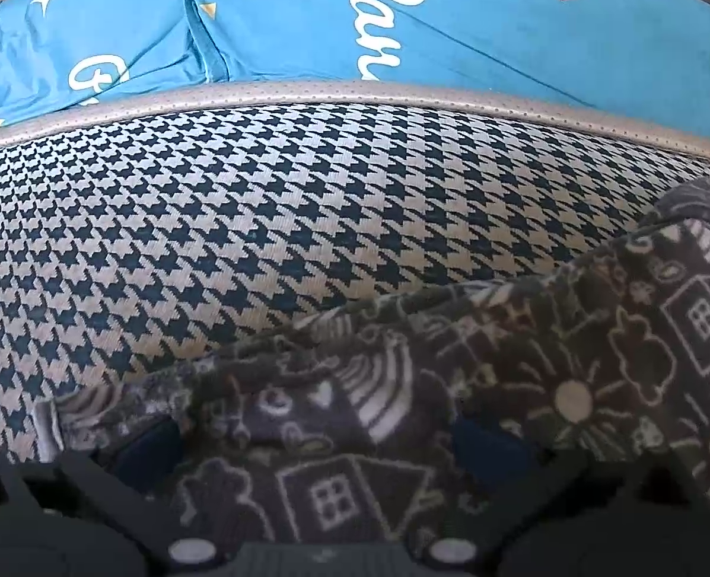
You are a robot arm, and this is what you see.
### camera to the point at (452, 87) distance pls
14.2in

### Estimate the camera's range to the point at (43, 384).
7.0in

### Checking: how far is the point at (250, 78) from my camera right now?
14.5in

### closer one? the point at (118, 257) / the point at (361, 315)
the point at (361, 315)

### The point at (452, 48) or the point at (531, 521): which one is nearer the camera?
the point at (531, 521)

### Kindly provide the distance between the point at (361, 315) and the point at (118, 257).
6.1in

